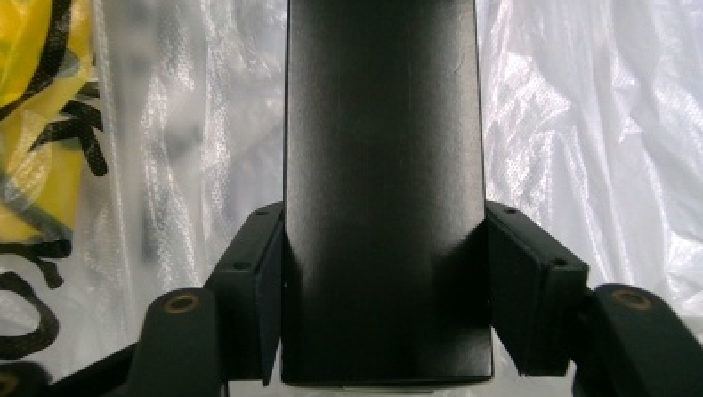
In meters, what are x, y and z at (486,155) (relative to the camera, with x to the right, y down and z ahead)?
(0.054, -0.017, 0.155)

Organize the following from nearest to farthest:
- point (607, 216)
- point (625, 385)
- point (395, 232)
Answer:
point (625, 385) < point (395, 232) < point (607, 216)

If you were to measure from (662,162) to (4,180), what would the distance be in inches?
8.42

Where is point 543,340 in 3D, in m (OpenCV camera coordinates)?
(0.036, 0.026, 0.071)

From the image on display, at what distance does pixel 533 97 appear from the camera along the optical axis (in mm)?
155

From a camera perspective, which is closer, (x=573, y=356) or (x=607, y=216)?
(x=573, y=356)

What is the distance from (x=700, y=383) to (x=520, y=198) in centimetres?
11.2

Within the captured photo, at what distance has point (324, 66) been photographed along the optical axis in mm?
94

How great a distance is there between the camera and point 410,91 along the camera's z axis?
0.09 metres

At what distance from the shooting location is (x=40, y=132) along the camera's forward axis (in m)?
0.12

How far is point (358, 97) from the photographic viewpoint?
0.09m

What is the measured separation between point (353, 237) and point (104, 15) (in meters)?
0.11

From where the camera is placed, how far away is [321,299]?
85 mm

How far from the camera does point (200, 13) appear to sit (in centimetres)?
14.4

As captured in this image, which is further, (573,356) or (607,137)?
(607,137)

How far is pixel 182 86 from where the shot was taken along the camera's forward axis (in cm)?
13.9

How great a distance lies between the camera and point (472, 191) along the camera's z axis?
0.09 m

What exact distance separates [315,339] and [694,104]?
15.3cm

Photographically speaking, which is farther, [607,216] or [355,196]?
[607,216]

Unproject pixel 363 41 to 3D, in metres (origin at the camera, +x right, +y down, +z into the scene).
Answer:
(0.003, -0.038, 0.095)

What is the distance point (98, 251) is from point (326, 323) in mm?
93

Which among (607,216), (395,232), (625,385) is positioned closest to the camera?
(625,385)

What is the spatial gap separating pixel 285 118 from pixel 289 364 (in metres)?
0.06
